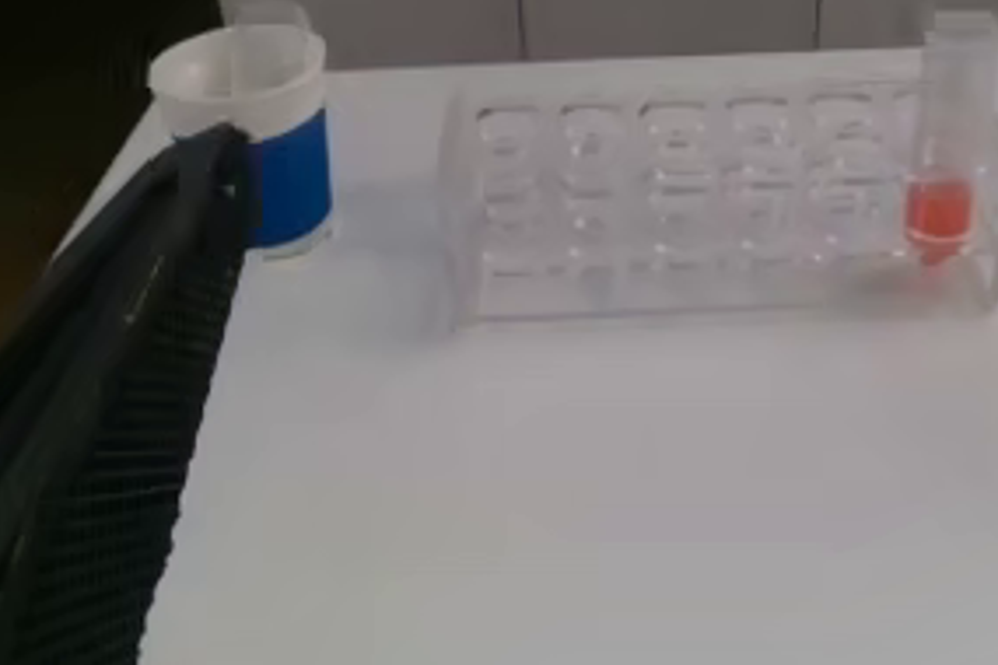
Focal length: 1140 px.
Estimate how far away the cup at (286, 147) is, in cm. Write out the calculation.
Physical size ≈ 9.9 cm
Edge pixels: (210, 33), (331, 214)
Apparent size = √((331 - 210)² + (214 - 33)²) = 218 px
Distance = focal length × physical size / apparent size = 1140 × 9.9 / 218 = 51.8 cm
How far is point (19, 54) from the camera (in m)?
2.533
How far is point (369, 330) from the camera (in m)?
0.491
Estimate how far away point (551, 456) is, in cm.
42.7
